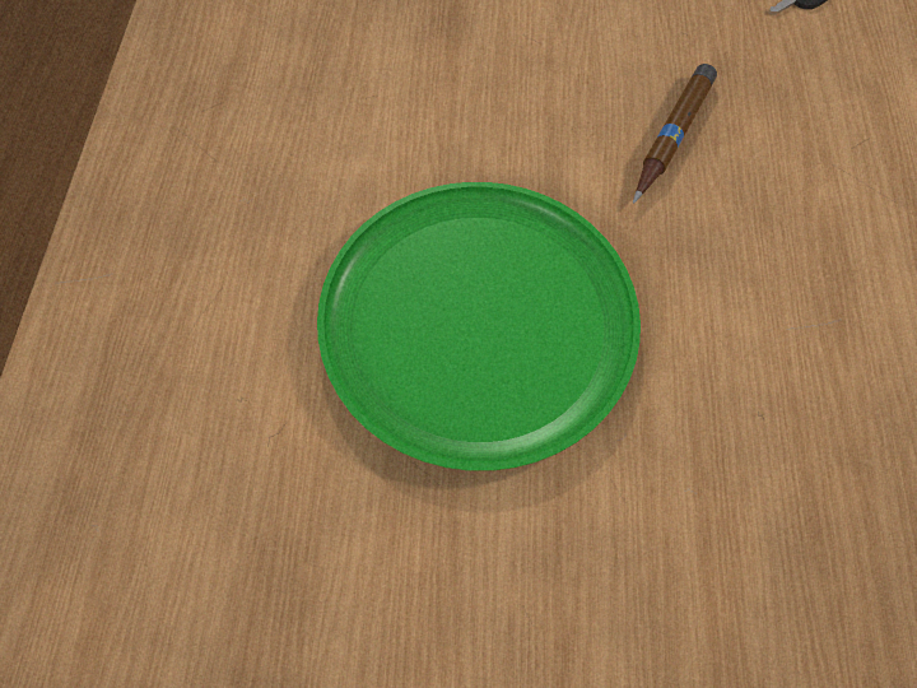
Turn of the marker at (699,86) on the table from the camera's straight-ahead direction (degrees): 29
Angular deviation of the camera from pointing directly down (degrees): 25
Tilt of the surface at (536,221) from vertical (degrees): 69
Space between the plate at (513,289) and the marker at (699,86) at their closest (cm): 3
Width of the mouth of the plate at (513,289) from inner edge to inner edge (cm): 16
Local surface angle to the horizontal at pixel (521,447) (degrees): 24
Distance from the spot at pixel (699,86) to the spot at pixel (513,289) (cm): 18
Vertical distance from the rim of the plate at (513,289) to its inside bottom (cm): 1
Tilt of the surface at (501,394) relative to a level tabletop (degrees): 0
